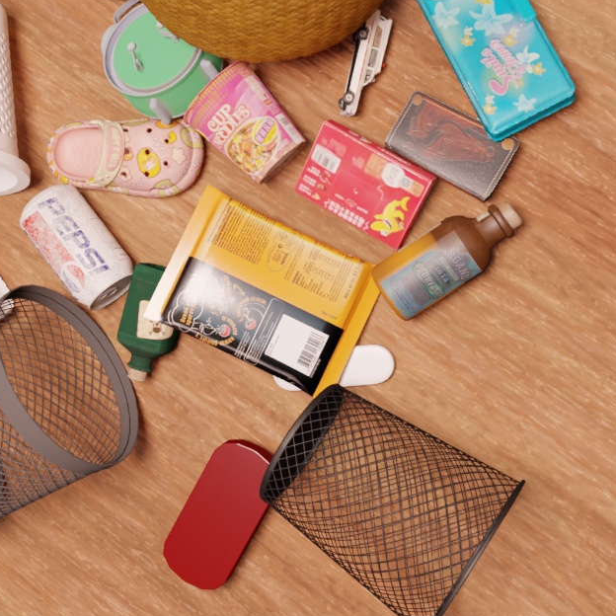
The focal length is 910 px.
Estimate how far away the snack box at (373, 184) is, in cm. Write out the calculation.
Edge pixels: (309, 155), (418, 213)
Real size ~ 13.2 cm
Apparent size = sqrt((418 - 309)**2 + (213 - 155)**2) = 123 px
Distance = focal length * real size / apparent size = 910 * 13.2 / 123 = 97.7 cm
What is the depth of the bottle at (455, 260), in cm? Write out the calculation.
Edge pixels: (386, 298), (516, 210)
Real size ~ 16.2 cm
Apparent size = sqrt((516 - 386)**2 + (298 - 210)**2) = 157 px
Distance = focal length * real size / apparent size = 910 * 16.2 / 157 = 93.9 cm
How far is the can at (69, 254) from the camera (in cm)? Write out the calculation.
Edge pixels: (38, 193), (118, 298)
Real size ~ 15.2 cm
Apparent size = sqrt((118 - 38)**2 + (298 - 193)**2) = 132 px
Distance = focal length * real size / apparent size = 910 * 15.2 / 132 = 104.8 cm
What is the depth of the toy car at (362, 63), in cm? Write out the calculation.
Edge pixels: (378, 10), (352, 116)
Real size ~ 11.7 cm
Apparent size = sqrt((378 - 352)**2 + (116 - 10)**2) = 109 px
Distance = focal length * real size / apparent size = 910 * 11.7 / 109 = 97.7 cm
